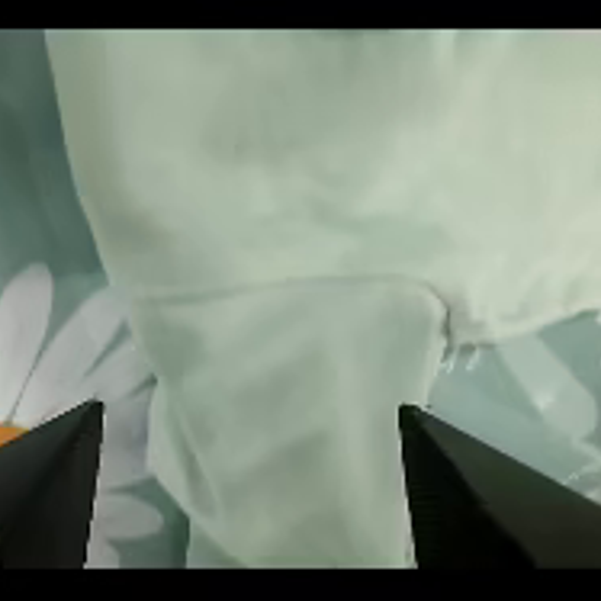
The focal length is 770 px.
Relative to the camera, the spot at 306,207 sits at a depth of 220 millimetres.
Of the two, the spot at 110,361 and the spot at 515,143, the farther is the spot at 515,143.
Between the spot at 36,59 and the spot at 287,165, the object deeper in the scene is the spot at 287,165.
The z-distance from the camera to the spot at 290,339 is 238 millimetres.
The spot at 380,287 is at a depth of 253 millimetres.
